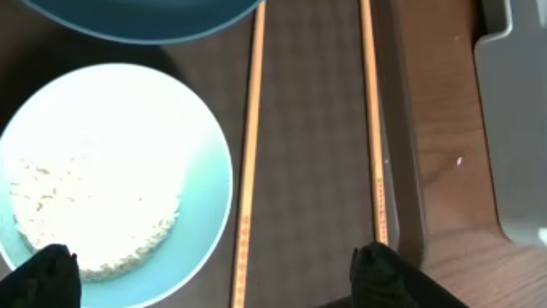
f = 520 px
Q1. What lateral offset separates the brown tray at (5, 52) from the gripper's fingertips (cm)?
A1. 10.9 centimetres to the left

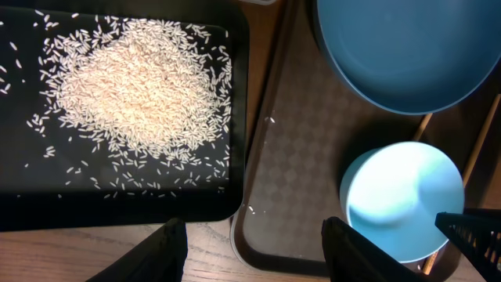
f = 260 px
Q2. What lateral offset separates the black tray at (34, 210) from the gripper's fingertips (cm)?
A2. 19.4 centimetres to the left

